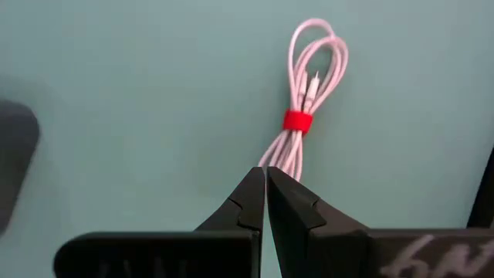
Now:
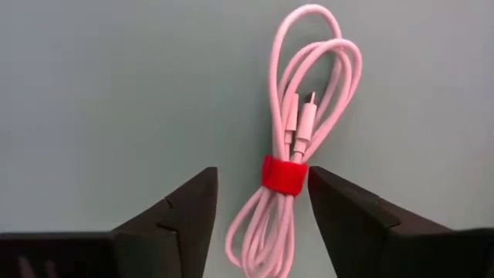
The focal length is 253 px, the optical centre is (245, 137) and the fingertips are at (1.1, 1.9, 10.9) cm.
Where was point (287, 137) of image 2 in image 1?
[299, 98]
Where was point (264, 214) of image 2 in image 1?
[285, 145]
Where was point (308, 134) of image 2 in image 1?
[313, 97]
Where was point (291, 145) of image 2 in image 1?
[302, 103]
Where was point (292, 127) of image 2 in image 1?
[302, 93]
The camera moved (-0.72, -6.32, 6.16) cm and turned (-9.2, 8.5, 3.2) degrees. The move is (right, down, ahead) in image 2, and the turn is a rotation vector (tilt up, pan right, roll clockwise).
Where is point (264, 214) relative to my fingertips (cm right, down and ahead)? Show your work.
In image 1: (285, 145)
Lens distortion: small
Without the rotation = (285, 145) rotated by (9.2, -8.5, -3.2) degrees = (246, 103)
Shift in y = 103 - 214 = -111 px
Pixels from centre = 103 - 137 = -34 px
Depth = (focal length * move down - pixels from centre * move ahead) / shift = (253 * (-6.32) - (-34) * 6.16) / (-111) = (-1598.96 - (-209.44)) / (-111) = -1389.52 / (-111) = 12.5 cm
Right of the camera = (x - centre x) * depth / focal length = (264 - 245) * 12.5 / 253 = 0.9 cm
Down from the camera = (y - centre y) * depth / focal length = (214 - 137) * 12.5 / 253 = 3.8 cm
From the fingertips = (right, down, depth) - fingertips = (0.9, 3.8, 12.5) - (1.1, 1.9, 10.9) = (-0.2, 1.9, 1.6) cm
Between the fingers? no
